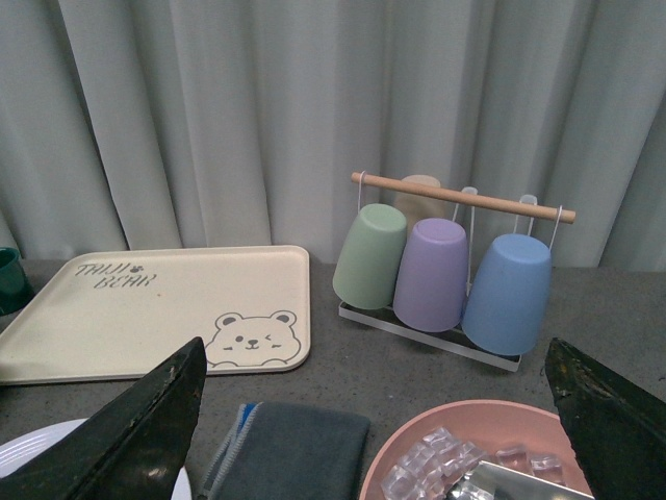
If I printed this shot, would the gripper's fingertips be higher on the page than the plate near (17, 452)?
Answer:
yes
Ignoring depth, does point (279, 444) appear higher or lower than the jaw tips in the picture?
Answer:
lower
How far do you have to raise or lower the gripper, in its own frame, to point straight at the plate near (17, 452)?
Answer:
down 26.3 cm
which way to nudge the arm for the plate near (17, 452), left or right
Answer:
left
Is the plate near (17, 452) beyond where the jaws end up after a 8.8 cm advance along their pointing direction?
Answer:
yes
